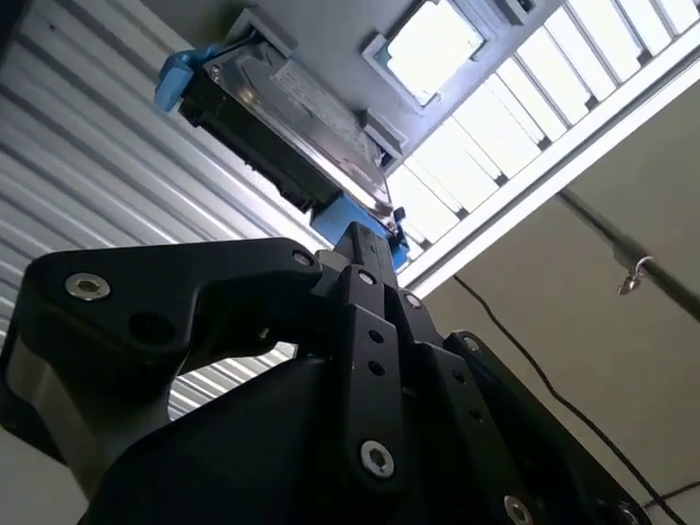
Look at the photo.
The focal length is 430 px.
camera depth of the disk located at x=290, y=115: 0.181 meters.
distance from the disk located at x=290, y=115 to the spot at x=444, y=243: 0.214 meters.
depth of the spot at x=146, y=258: 0.083 meters.
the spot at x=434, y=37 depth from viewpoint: 0.261 meters.
